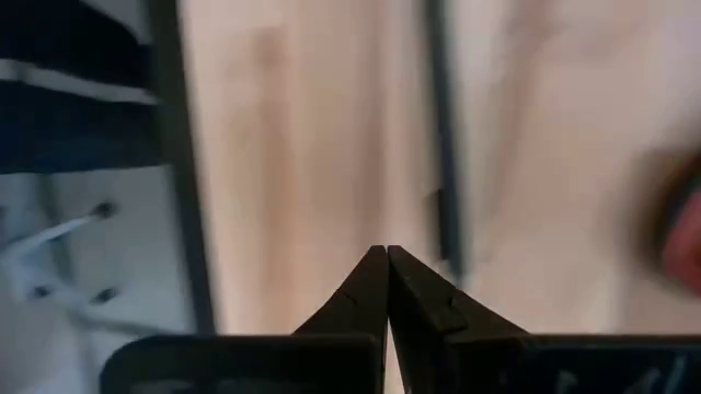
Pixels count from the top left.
**How far is the spot at <225, 117> from where the picture was taken in centimetres?**
about 16.5 cm

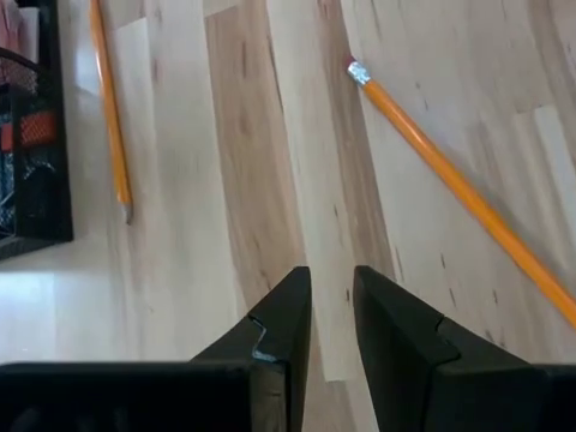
**How far is the spot at <45, 279> from where the picture was taken in centimetres?**
about 27.0 cm

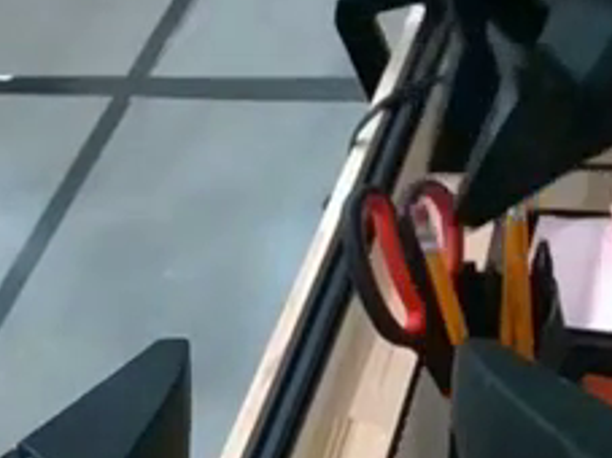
**How far is the spot at <314, 12> from where the picture was taken in centimetres?**
about 223.3 cm

